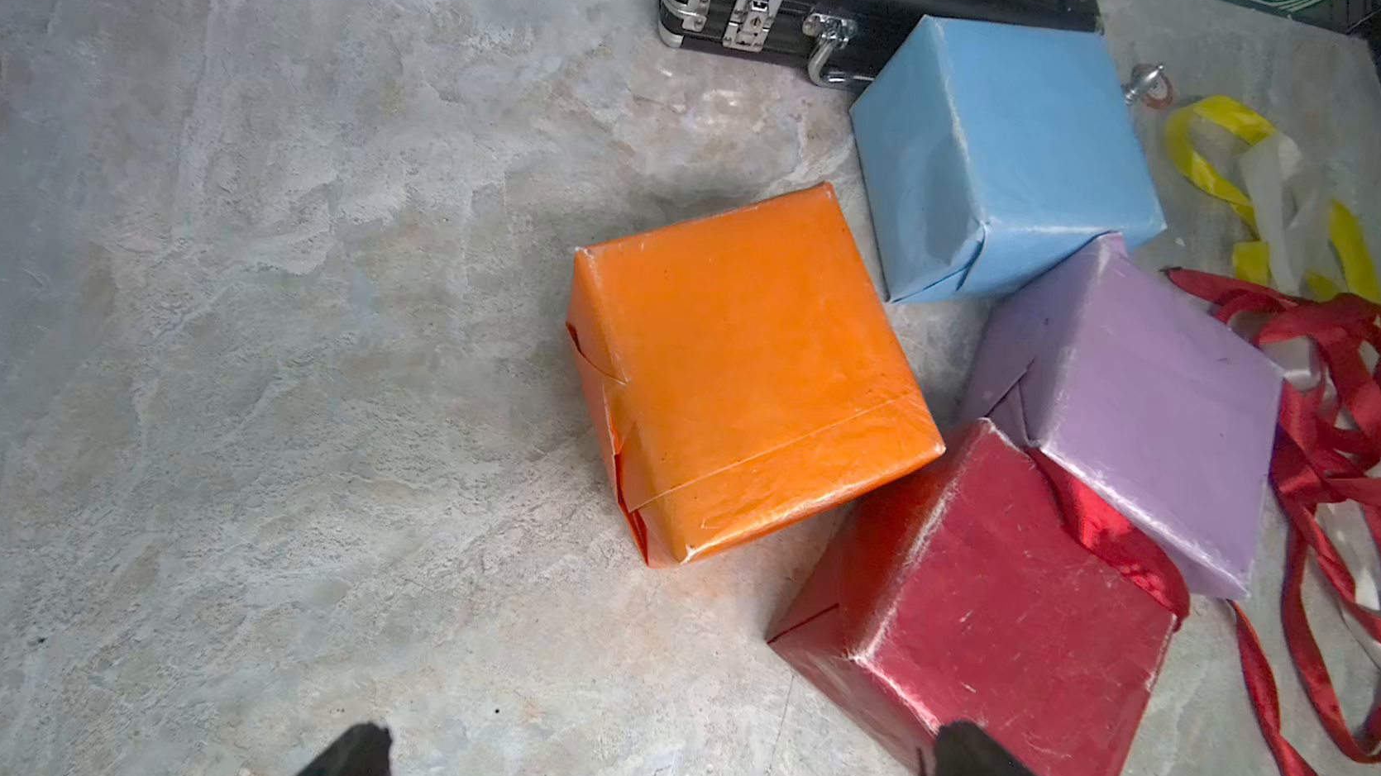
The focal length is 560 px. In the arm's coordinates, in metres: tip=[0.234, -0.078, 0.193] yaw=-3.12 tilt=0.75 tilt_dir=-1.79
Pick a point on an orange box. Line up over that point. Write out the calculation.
Orange box: at (756, 402)
Spot straight below the gripper: (576, 638)
Gap right in the image: about 0.066 m
Gap up in the image: about 0.094 m
Image right, in the arm's axes = (cos(yaw), sin(yaw)) = (cos(-3.12), sin(-3.12)) = (-1.000, -0.022)
Image up, in the arm's axes = (-sin(yaw), cos(yaw)) = (0.022, -1.000)
Move = gap right * image right + gap up * image up = 0.066 * (-1.000, -0.022) + 0.094 * (0.022, -1.000) = (-0.064, -0.095) m
New position = tip + move = (0.234, -0.078) + (-0.064, -0.095) = (0.170, -0.173) m
Length of the move = sqrt((-0.064)^2 + (-0.095)^2) = 0.115 m
Already lined up (within 0.02 m)? 0.115 >= 0.02, so no
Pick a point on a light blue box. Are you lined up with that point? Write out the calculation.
Light blue box: at (998, 146)
Spot straight below the gripper: (576, 638)
Gap right in the image: about 0.212 m
Gap up in the image: about 0.238 m
Image right, in the arm's axes = (cos(yaw), sin(yaw)) = (cos(-3.12), sin(-3.12)) = (-1.000, -0.022)
Image up, in the arm's axes = (-sin(yaw), cos(yaw)) = (0.022, -1.000)
Move = gap right * image right + gap up * image up = 0.212 * (-1.000, -0.022) + 0.238 * (0.022, -1.000) = (-0.207, -0.243) m
New position = tip + move = (0.234, -0.078) + (-0.207, -0.243) = (0.027, -0.321) m
Length of the move = sqrt((-0.207)^2 + (-0.243)^2) = 0.319 m
Lined up (within 0.02 m)? 0.319 >= 0.02, so no
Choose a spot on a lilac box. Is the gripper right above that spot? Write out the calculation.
Lilac box: at (1114, 378)
Spot straight below the gripper: (576, 638)
Gap right in the image: about 0.262 m
Gap up in the image: about 0.118 m
Image right, in the arm's axes = (cos(yaw), sin(yaw)) = (cos(-3.12), sin(-3.12)) = (-1.000, -0.022)
Image up, in the arm's axes = (-sin(yaw), cos(yaw)) = (0.022, -1.000)
Move = gap right * image right + gap up * image up = 0.262 * (-1.000, -0.022) + 0.118 * (0.022, -1.000) = (-0.259, -0.124) m
New position = tip + move = (0.234, -0.078) + (-0.259, -0.124) = (-0.025, -0.202) m
Length of the move = sqrt((-0.259)^2 + (-0.124)^2) = 0.287 m
Lined up (within 0.02 m)? 0.287 >= 0.02, so no
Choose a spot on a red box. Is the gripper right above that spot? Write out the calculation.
Red box: at (954, 615)
Spot straight below the gripper: (576, 638)
Gap right in the image: about 0.154 m
Gap up in the image: about 0.012 m
Image right, in the arm's axes = (cos(yaw), sin(yaw)) = (cos(-3.12), sin(-3.12)) = (-1.000, -0.022)
Image up, in the arm's axes = (-sin(yaw), cos(yaw)) = (0.022, -1.000)
Move = gap right * image right + gap up * image up = 0.154 * (-1.000, -0.022) + 0.012 * (0.022, -1.000) = (-0.154, -0.015) m
New position = tip + move = (0.234, -0.078) + (-0.154, -0.015) = (0.080, -0.093) m
Length of the move = sqrt((-0.154)^2 + (-0.015)^2) = 0.155 m
Lined up (within 0.02 m)? 0.155 >= 0.02, so no
